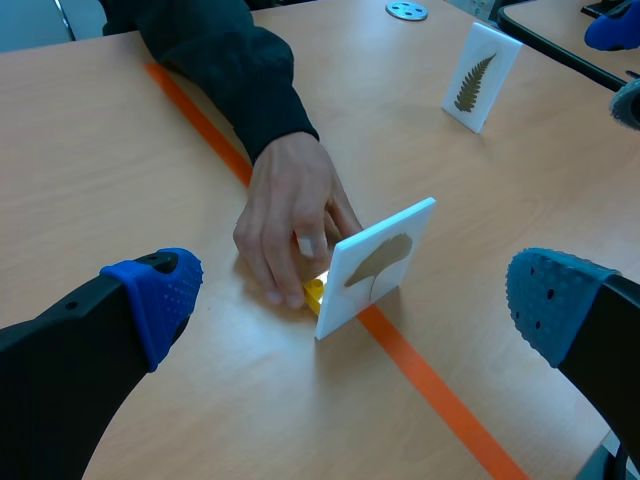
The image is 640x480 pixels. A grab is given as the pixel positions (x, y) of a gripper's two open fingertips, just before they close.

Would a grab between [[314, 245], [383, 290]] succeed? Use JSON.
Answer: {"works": true}

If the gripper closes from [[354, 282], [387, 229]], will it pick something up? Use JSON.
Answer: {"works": false, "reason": "finger_hits_object"}

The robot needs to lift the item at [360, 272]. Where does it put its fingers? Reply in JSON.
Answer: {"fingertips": [[359, 223], [410, 275]]}

